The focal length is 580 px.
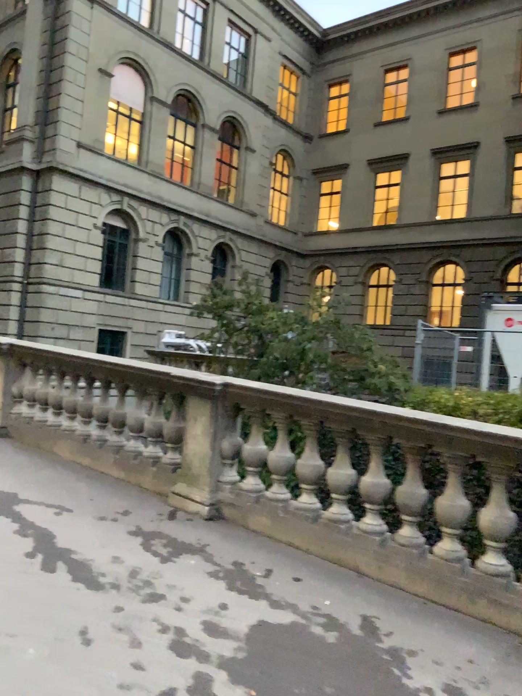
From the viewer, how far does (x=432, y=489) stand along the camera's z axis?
347 cm

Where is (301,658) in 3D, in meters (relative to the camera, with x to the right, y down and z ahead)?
(0.19, 1.46, 2.67)

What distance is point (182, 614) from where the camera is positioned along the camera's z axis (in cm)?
294

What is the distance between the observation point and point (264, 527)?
4.11 metres

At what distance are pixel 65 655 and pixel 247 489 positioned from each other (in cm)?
193

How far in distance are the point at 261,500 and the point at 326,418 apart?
2.70ft

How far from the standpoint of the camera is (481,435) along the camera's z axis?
320 cm

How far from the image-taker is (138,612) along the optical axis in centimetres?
292

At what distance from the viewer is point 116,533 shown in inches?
153

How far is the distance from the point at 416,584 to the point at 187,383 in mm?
2211

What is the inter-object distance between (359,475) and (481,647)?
3.89ft

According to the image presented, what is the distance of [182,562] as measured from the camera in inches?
139

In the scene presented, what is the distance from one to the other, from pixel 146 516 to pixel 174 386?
3.55 ft

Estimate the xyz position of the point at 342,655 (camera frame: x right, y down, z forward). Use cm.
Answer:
(39, 148, 272)

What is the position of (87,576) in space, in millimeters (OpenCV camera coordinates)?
(-968, 1320, 3242)

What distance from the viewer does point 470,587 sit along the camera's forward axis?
3234mm

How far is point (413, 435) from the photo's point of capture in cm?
348
